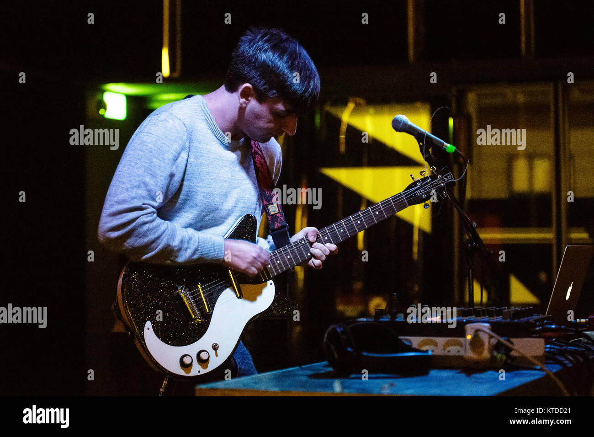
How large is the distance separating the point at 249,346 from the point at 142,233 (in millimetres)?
2259

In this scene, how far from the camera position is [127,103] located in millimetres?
4449

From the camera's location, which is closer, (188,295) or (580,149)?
(188,295)

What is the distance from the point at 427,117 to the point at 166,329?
10.4 feet

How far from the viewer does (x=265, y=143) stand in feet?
7.24

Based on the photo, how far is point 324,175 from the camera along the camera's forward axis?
14.9 ft

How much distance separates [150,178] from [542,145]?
11.3 feet

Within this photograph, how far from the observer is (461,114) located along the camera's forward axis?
445cm

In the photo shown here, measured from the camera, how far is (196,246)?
1806mm

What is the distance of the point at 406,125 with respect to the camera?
6.45 feet

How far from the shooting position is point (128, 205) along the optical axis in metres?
1.72

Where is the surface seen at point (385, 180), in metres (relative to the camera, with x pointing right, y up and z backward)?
(0.66, 0.28, -4.48)

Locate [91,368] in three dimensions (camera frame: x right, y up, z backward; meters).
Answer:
(-1.40, -1.02, -4.11)

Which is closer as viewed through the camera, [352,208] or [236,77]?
[236,77]

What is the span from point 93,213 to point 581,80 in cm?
354

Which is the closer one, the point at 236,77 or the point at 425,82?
the point at 236,77

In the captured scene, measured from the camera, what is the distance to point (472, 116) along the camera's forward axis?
4.45 m

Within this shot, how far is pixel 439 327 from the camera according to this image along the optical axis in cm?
174

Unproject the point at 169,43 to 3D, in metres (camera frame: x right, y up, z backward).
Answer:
(-0.82, 1.12, -3.86)

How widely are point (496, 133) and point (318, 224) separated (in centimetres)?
150

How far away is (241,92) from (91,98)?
2.54 meters
